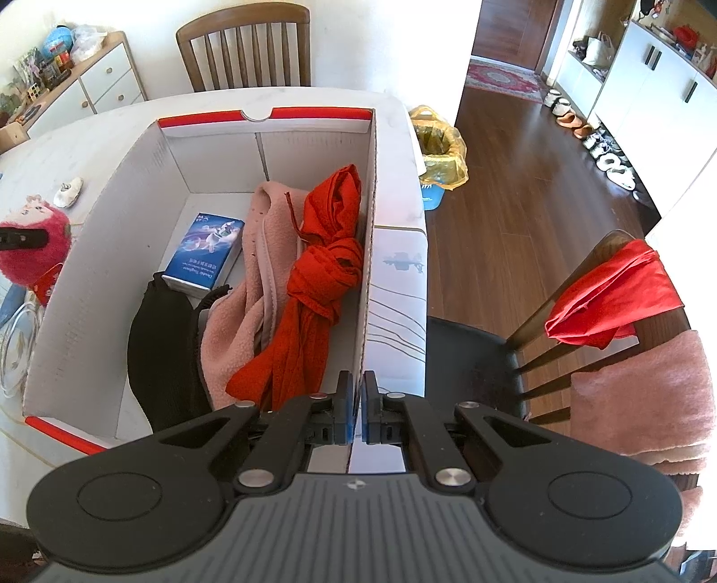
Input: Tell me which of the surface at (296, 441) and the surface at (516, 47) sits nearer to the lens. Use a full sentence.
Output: When the surface at (296, 441) and the surface at (516, 47) are compared by distance to the camera, the closer is the surface at (296, 441).
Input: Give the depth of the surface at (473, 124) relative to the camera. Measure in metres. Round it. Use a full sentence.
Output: From where the picture was taken, the surface at (473, 124) is about 1.6 m away.
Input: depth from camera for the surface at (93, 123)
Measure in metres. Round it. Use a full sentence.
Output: The image puts the surface at (93, 123) at a depth of 0.4 m.
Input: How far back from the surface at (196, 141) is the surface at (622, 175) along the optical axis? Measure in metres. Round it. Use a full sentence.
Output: Along the viewing axis, the surface at (622, 175) lies beyond the surface at (196, 141) by 1.1 m.
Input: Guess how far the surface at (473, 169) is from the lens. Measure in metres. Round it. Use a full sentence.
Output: The surface at (473, 169) has a depth from the camera of 1.4 m.
